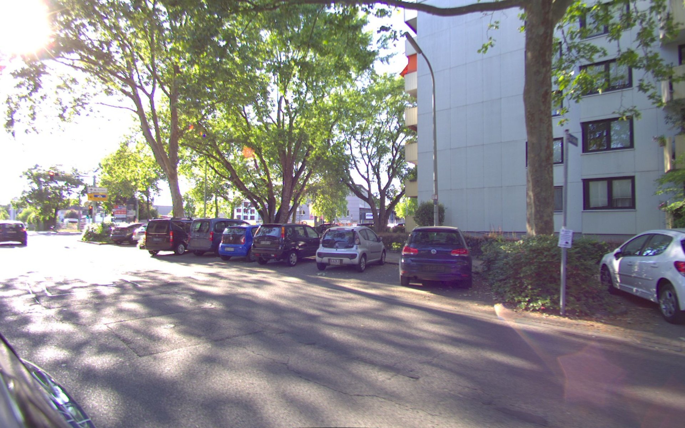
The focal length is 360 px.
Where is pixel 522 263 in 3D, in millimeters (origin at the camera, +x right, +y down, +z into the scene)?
(3707, 975, 7123)

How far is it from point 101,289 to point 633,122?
70.1 feet

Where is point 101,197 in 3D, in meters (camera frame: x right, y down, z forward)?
(-22.62, -1.39, 34.19)

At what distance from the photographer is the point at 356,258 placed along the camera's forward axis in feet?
36.5

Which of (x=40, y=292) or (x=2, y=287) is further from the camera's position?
(x=2, y=287)

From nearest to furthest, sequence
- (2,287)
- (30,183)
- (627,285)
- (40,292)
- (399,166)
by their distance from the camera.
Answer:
(627,285) < (40,292) < (2,287) < (399,166) < (30,183)

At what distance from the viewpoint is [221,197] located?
5655cm

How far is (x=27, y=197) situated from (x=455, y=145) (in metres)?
65.4

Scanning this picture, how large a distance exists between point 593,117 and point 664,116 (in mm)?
2565

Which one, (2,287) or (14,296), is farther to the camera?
(2,287)

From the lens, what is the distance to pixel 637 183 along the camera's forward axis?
1616cm

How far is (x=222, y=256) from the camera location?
14870 mm

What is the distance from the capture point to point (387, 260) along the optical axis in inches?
553

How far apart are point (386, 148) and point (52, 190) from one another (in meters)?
53.5

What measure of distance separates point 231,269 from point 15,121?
48.0 feet

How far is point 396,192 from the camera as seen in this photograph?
1827 inches

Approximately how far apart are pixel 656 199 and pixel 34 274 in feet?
78.1

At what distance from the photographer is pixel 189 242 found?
16513mm

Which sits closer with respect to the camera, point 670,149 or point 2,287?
point 2,287

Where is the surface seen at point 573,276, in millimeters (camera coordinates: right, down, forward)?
(4377, 1144, 6586)

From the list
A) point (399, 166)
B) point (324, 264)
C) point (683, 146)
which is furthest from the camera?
point (399, 166)

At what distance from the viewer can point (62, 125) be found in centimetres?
2228

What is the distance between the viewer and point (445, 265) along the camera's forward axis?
8059 millimetres
